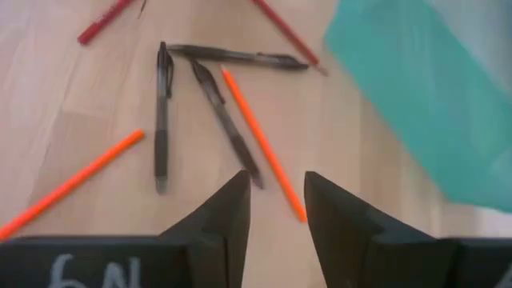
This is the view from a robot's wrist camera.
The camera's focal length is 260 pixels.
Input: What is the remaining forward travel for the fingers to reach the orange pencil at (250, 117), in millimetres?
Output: 146 millimetres.
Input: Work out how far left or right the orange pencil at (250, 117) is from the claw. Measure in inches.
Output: 0.7 inches left.
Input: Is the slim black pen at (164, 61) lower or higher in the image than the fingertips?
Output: Higher.
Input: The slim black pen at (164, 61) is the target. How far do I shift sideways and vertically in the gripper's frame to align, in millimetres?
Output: 97 millimetres left, 42 millimetres up.
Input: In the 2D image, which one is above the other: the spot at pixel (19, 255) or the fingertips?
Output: The fingertips.
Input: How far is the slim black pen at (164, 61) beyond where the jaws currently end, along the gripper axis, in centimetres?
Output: 16.0 centimetres.
